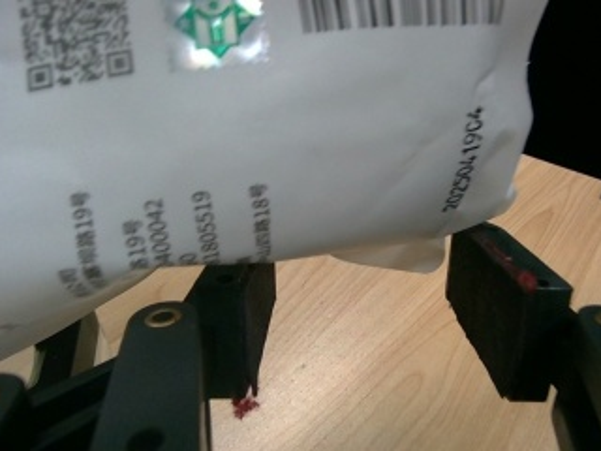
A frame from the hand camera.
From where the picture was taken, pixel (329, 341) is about 0.197 m away.
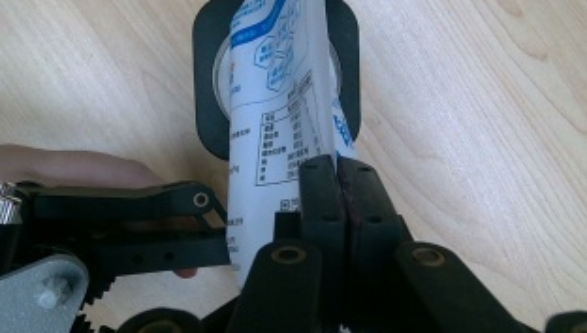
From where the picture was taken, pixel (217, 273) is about 0.268 m away.
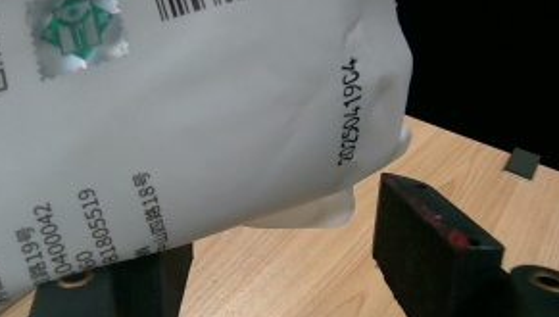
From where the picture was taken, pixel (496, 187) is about 0.324 m away.
